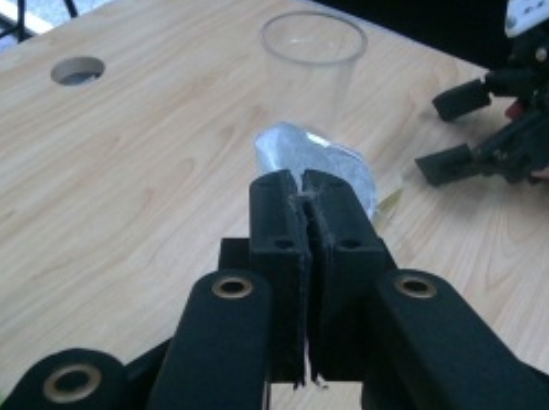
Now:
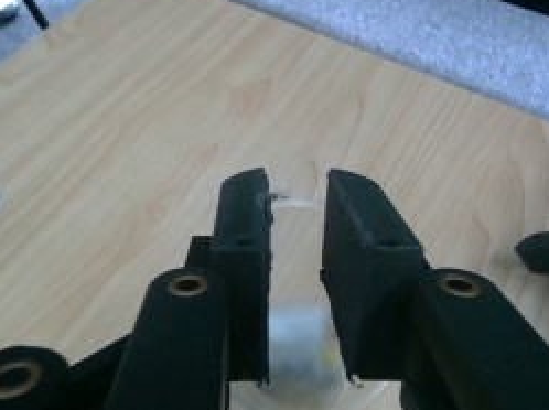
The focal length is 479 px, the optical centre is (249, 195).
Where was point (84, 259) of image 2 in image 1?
[162, 99]
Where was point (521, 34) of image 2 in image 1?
hidden
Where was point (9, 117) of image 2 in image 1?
[109, 32]
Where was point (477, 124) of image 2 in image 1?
[415, 57]
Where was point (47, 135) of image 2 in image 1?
[135, 42]
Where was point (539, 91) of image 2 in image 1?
hidden
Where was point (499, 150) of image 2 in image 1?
[427, 69]
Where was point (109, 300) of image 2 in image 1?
[178, 117]
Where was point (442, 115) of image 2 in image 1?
[393, 51]
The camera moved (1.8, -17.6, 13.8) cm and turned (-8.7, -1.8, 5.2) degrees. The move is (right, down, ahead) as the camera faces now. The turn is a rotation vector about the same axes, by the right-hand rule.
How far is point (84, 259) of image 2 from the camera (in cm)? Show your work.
In image 1: (162, 99)
Lens distortion: small
With the camera's turn undone = (162, 99) rotated by (8.7, 1.8, -5.2) degrees = (162, 29)
Disparity in y = 29 − 259 = -230 px
Pixels from centre = 29 − 195 = -166 px
Depth = (focal length × move down − pixels from centre × move ahead) / disparity = (479 × (-17.6) − (-166) × 13.8) / (-230) = (-8430.4 − (-2290.8)) / (-230) = -6139.6 / (-230) = 26.7 cm
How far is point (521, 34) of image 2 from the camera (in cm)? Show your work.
In image 1: hidden, so can't triangulate
Depth by eye ≈ 123.1 cm
